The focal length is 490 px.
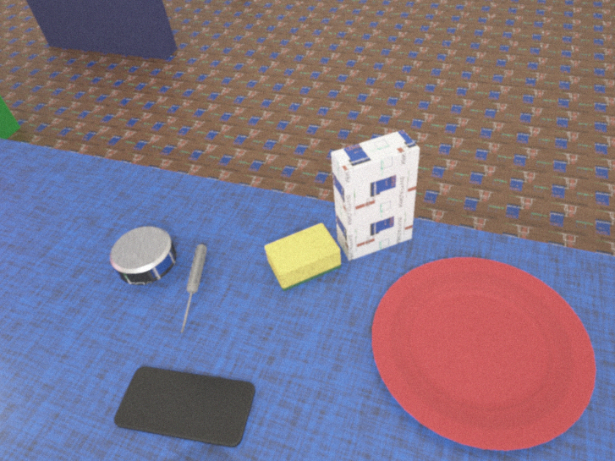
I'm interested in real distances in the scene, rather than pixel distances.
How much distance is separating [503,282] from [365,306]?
0.576ft

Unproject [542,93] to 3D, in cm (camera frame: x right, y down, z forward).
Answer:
(112.3, -65.5, 234.2)

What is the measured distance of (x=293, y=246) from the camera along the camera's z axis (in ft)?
2.132

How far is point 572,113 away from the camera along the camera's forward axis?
7.273ft

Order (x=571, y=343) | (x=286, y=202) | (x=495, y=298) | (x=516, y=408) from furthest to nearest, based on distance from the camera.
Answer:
1. (x=286, y=202)
2. (x=495, y=298)
3. (x=571, y=343)
4. (x=516, y=408)

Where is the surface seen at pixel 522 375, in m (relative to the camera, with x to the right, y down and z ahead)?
(0.236, 0.159, 0.539)

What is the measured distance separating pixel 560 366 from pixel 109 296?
565mm

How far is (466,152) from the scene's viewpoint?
6.913 ft

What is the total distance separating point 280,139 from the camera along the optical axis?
229.2 cm

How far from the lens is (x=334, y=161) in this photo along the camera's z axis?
0.580 meters

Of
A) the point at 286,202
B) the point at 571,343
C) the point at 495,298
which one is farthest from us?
the point at 286,202

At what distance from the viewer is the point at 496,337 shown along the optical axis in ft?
1.875

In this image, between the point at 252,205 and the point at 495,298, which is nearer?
the point at 495,298

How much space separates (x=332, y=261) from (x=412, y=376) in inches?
7.12

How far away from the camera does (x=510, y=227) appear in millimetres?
1806

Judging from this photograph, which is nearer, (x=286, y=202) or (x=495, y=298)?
(x=495, y=298)

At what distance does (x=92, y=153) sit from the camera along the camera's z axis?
236.1 cm

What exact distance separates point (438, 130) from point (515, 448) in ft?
6.267

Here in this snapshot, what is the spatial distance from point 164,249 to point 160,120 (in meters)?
1.991

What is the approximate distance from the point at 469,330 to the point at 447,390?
0.083 meters

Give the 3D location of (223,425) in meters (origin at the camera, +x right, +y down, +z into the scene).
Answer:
(-0.090, 0.209, 0.530)

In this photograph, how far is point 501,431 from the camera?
19.42 inches
